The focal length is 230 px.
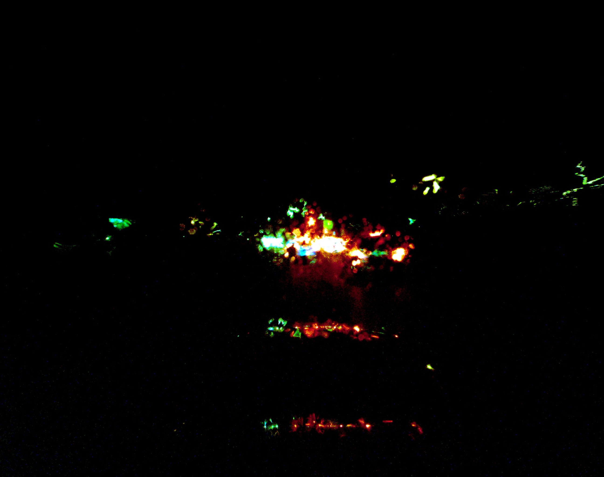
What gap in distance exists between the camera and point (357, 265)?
818cm

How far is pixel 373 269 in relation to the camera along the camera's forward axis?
8080mm

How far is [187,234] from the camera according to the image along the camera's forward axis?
49.0 meters

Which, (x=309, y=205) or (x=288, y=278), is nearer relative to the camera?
(x=288, y=278)

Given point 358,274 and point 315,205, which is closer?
point 358,274

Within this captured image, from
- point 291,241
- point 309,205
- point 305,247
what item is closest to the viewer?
point 305,247

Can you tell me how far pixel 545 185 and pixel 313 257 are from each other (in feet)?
81.3

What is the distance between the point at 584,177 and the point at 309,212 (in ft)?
161

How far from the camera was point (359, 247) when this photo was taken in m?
8.21

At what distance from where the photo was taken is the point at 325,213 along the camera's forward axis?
203 feet

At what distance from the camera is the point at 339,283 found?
25.4ft

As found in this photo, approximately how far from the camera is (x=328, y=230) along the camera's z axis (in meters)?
62.0

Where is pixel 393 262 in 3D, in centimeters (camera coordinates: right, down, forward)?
(311, 89, 801)

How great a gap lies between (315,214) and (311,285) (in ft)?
181

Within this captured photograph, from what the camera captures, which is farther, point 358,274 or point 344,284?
point 358,274

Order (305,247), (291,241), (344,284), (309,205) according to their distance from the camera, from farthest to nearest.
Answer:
1. (309,205)
2. (291,241)
3. (305,247)
4. (344,284)

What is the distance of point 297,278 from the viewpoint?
28.2 ft

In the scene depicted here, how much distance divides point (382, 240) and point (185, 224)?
164ft

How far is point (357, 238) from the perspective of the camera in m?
8.24

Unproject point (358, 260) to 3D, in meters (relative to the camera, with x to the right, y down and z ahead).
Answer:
(1.89, 0.82, 8.18)

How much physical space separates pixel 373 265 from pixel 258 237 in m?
47.6

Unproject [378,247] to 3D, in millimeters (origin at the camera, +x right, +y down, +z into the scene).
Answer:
(2590, 385, 8153)

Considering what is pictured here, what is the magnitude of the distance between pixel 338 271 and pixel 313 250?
455 cm
